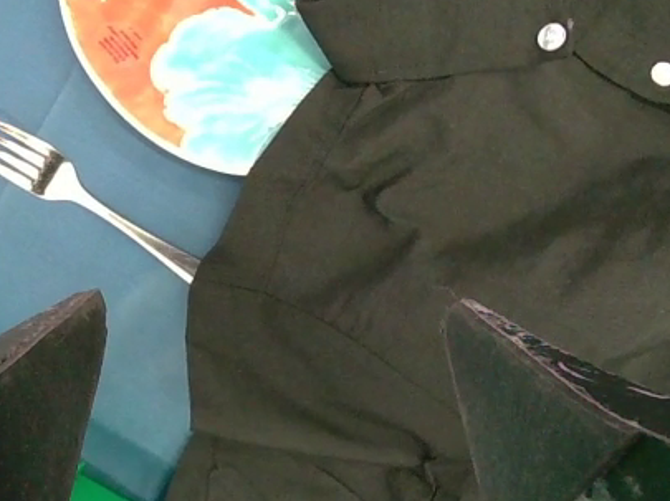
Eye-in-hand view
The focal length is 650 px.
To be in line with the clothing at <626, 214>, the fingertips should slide 152 millimetres to the right.
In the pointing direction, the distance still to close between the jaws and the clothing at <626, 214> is 109 millimetres.
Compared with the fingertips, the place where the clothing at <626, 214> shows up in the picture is higher.
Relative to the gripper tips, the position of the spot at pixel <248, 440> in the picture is lower.
